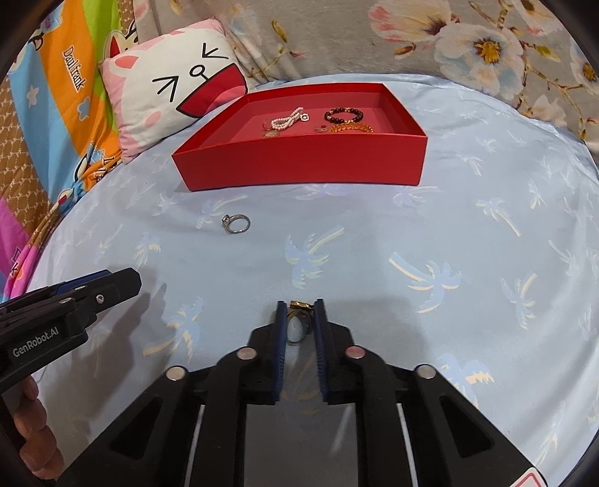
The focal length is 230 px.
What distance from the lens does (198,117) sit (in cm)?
42.6

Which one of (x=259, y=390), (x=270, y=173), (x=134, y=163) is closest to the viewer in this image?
(x=259, y=390)

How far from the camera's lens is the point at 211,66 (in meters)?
0.377

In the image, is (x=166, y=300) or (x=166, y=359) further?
(x=166, y=300)

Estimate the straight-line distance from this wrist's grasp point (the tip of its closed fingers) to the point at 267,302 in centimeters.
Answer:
2.4

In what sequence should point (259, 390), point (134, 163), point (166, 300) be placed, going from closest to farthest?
point (259, 390) < point (166, 300) < point (134, 163)

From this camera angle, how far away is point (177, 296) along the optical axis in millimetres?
150

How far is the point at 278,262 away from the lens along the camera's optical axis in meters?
0.156

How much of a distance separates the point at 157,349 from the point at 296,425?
0.102 meters

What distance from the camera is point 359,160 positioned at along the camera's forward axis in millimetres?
178

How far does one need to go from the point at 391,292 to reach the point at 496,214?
139 millimetres

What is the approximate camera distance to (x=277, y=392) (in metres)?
0.064

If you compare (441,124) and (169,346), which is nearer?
(169,346)

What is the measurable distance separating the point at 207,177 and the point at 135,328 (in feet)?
0.519

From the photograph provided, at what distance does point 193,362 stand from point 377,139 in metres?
0.202

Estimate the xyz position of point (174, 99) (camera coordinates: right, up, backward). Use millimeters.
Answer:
(-274, 331, -366)

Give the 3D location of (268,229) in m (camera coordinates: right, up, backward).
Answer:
(-0.025, 0.017, -0.177)

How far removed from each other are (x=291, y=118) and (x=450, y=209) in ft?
0.840

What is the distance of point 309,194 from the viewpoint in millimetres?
198

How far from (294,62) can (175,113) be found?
314 millimetres

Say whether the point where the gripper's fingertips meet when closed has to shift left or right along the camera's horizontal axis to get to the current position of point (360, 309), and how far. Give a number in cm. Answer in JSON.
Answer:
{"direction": "right", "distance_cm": 3.3}

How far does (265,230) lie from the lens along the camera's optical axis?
0.177 meters

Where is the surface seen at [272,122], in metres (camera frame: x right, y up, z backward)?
(-0.040, 0.186, -0.295)

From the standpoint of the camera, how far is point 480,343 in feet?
0.319

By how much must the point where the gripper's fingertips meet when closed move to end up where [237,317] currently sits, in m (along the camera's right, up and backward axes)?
(-0.039, -0.003, -0.005)

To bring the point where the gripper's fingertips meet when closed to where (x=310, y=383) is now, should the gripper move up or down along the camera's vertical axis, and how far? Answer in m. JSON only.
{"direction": "down", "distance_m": 0.030}

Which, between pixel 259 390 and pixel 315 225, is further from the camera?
pixel 315 225
